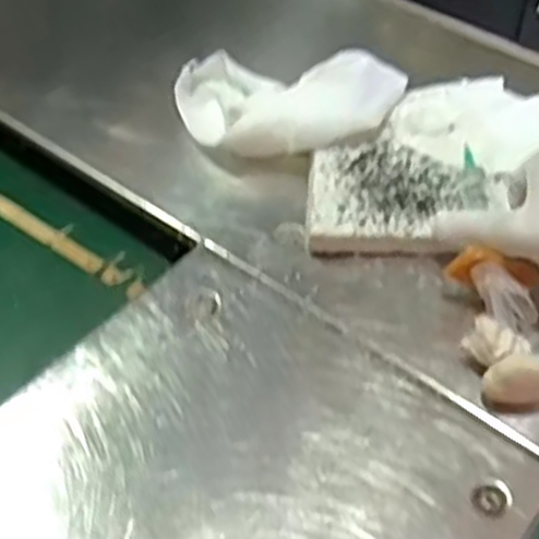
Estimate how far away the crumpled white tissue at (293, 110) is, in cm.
54.4
